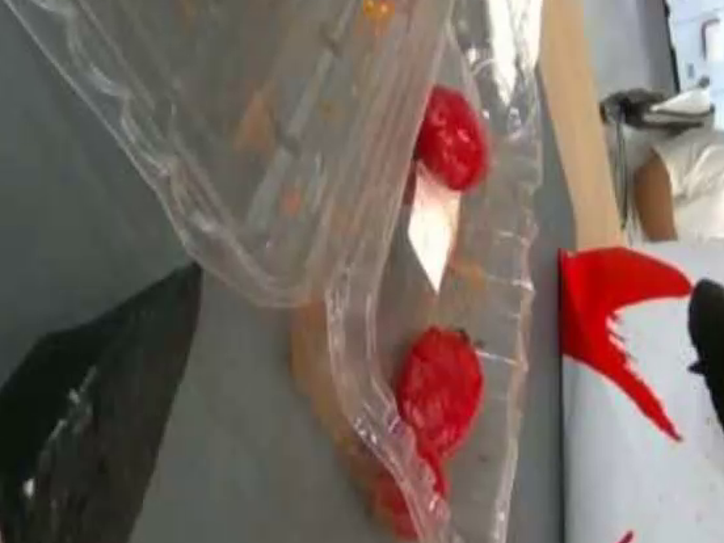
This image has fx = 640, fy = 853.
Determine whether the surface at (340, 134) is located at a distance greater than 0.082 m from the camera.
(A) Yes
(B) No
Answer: (A) Yes
